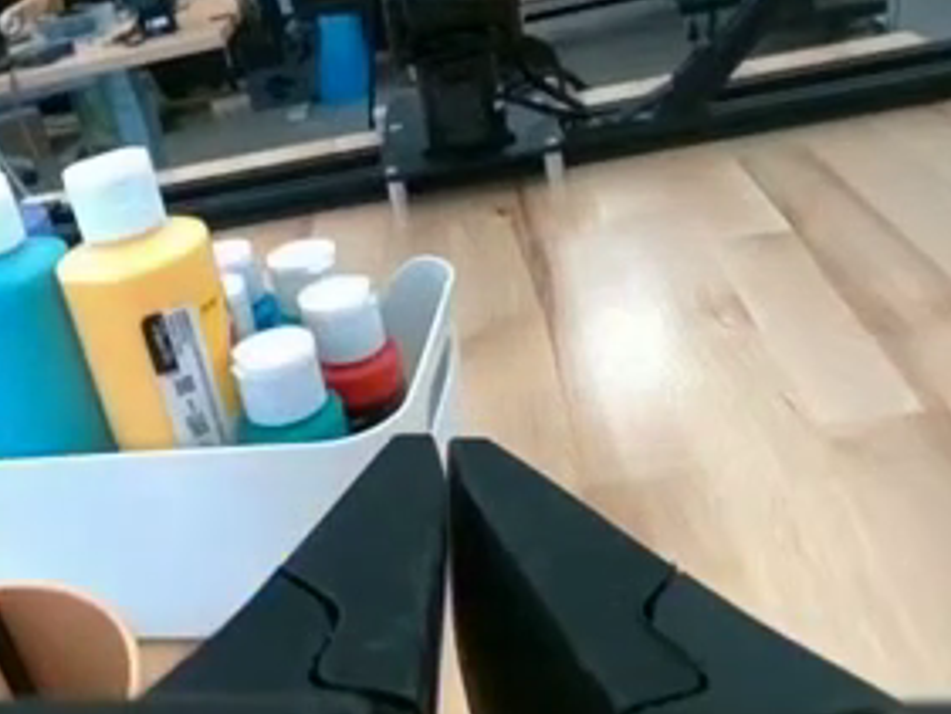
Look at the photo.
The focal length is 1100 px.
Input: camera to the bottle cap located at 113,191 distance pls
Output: 0.331 m
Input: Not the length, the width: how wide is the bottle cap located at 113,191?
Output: 0.026 m
